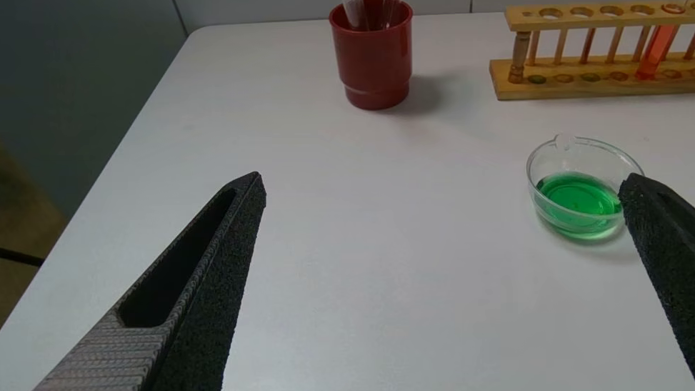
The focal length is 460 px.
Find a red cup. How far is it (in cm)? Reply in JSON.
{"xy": [372, 51], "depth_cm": 43.5}
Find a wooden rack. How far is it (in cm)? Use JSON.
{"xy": [528, 76], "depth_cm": 50.0}
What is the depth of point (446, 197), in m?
0.395
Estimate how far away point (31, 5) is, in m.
0.636
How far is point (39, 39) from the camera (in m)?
0.674
